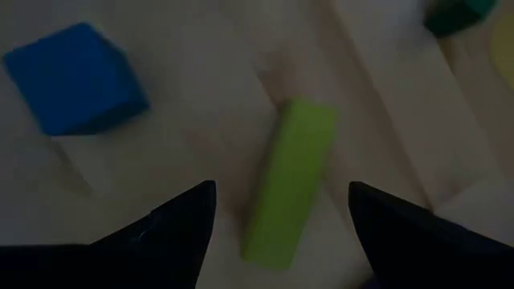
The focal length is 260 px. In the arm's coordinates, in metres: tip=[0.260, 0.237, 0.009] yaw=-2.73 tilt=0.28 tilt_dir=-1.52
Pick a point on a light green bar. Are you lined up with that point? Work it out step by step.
Light green bar: at (290, 181)
Going straight down, the gripper lands at: (280, 185)
Error right in the picture: about 0.004 m
Error up in the picture: about 0.002 m
Picture right, in the arm's axes = (cos(yaw), sin(yaw)) = (cos(-2.73), sin(-2.73)) = (-0.916, -0.400)
Picture up, in the arm's axes = (-sin(yaw), cos(yaw)) = (0.400, -0.916)
Move = error right * picture right + error up * picture up = 0.004 * (-0.916, -0.400) + 0.002 * (0.400, -0.916) = (-0.003, -0.003) m
New position = tip + move = (0.260, 0.237) + (-0.003, -0.003) = (0.257, 0.234) m
Distance to move = sqrt((-0.003)^2 + (-0.003)^2) = 0.004 m
Lined up (within 0.02 m)? 0.004 < 0.02, so yes
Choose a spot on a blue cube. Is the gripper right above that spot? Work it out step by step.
Blue cube: at (76, 76)
Going straight down, the gripper lands at: (280, 185)
Error right in the picture: about -0.073 m
Error up in the picture: about 0.044 m
Picture right, in the arm's axes = (cos(yaw), sin(yaw)) = (cos(-2.73), sin(-2.73)) = (-0.916, -0.400)
Picture up, in the arm's axes = (-sin(yaw), cos(yaw)) = (0.400, -0.916)
Move = error right * picture right + error up * picture up = -0.073 * (-0.916, -0.400) + 0.044 * (0.400, -0.916) = (0.084, -0.011) m
New position = tip + move = (0.260, 0.237) + (0.084, -0.011) = (0.344, 0.226) m
Distance to move = sqrt(0.084^2 + (-0.011)^2) = 0.085 m
Lined up (within 0.02 m)? 0.085 >= 0.02, so no
